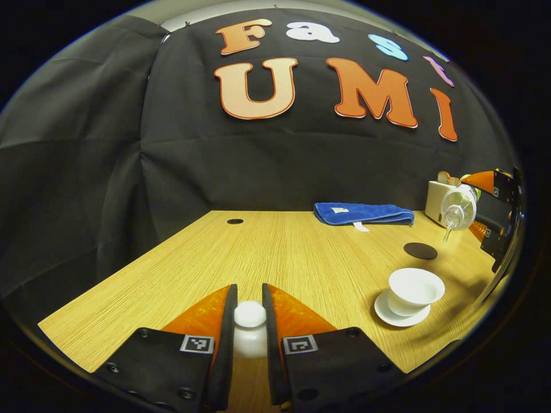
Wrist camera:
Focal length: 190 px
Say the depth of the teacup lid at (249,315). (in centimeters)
Roughly 9.8 cm.
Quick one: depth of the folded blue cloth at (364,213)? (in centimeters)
That's 60.8 cm.
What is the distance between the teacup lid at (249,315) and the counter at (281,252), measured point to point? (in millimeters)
approx 317 mm
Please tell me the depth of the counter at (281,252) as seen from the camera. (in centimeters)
I'd say 41.1 cm.
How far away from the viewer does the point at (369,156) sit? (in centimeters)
Looks like 62.4 cm.
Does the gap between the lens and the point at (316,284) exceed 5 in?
yes
